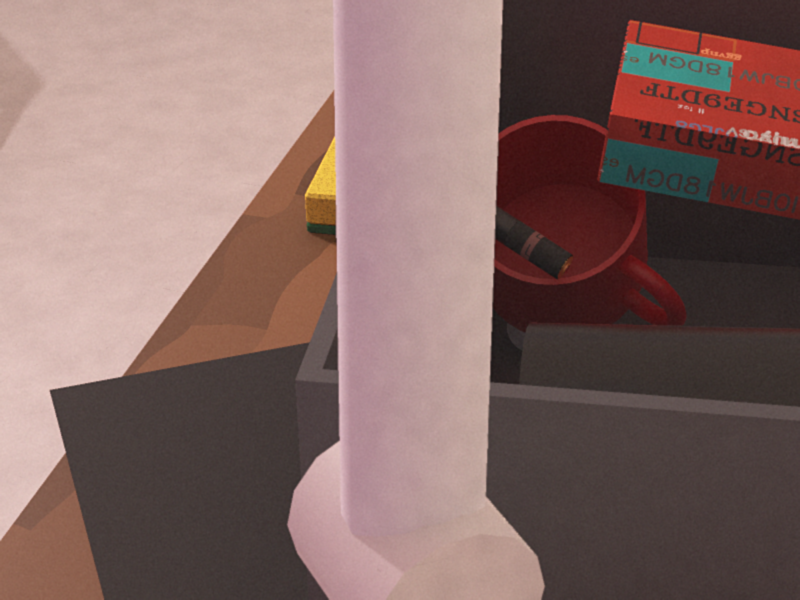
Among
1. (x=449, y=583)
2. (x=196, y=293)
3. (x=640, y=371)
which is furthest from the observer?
(x=196, y=293)

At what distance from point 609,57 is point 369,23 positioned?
0.54 meters

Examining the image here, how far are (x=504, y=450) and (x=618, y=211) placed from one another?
333 mm

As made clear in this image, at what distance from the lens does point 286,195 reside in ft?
3.91

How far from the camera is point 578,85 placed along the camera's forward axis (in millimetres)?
1061

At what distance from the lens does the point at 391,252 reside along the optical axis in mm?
556

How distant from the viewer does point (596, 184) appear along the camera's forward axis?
40.07 inches

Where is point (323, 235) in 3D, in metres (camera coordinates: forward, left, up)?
(1.149, 0.046, 0.039)

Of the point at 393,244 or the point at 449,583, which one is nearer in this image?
the point at 393,244

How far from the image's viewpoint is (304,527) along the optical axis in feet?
2.12

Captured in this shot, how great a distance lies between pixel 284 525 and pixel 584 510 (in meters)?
0.23

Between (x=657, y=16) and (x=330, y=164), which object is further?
(x=330, y=164)

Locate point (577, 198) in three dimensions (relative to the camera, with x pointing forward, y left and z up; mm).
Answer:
(1026, -96, 55)

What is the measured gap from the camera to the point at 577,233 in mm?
1020

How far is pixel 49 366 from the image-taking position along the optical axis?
242.9 cm

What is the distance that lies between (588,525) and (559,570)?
0.085 feet

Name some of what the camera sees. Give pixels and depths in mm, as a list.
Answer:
- battery (531, 244): 923 mm

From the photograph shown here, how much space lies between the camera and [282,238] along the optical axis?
1.15m
